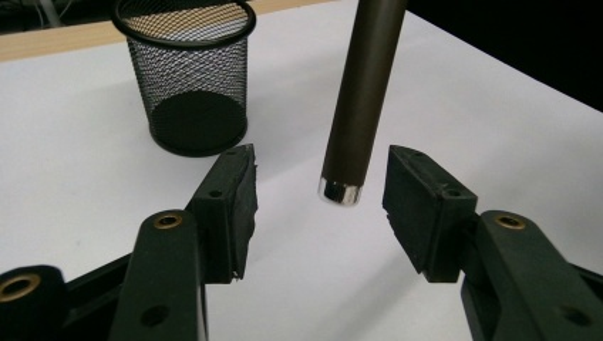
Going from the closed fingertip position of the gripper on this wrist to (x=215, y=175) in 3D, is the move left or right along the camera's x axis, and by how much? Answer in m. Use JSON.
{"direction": "left", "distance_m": 0.035}

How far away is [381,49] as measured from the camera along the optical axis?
11.4cm

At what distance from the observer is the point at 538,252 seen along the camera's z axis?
60 mm

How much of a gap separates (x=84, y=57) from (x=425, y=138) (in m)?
0.36

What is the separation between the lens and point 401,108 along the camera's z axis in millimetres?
336

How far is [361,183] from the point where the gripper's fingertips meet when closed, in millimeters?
20

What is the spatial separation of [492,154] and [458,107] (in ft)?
0.24

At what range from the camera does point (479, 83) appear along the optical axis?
0.40 metres

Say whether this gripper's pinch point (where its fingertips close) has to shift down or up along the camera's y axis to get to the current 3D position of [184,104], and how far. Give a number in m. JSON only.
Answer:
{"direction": "up", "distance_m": 0.051}

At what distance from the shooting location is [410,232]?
0.294 feet

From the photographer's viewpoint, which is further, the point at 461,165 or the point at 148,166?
the point at 461,165

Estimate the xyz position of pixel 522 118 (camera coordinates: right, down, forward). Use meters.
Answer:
(0.263, -0.060, 0.360)

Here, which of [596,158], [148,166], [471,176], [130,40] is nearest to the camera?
[130,40]

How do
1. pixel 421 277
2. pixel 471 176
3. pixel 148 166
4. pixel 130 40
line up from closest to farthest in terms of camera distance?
pixel 130 40, pixel 421 277, pixel 148 166, pixel 471 176

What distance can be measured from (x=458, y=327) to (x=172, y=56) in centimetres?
24.0

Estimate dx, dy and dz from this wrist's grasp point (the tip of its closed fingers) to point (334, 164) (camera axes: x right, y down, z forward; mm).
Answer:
(3, -9, 10)

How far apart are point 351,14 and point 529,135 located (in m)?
0.30

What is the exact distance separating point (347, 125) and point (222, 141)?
0.15 metres

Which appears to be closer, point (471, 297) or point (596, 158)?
point (471, 297)

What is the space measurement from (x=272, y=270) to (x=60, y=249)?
0.13 m

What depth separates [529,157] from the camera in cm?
31.4

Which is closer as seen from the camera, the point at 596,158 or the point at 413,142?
the point at 413,142

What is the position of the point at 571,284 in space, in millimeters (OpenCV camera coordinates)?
(46, 20, 52)

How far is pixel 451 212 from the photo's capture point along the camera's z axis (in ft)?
0.24

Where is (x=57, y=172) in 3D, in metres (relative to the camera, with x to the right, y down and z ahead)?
(-0.175, 0.002, 0.220)

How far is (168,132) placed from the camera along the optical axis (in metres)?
0.23

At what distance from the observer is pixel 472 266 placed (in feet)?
0.23
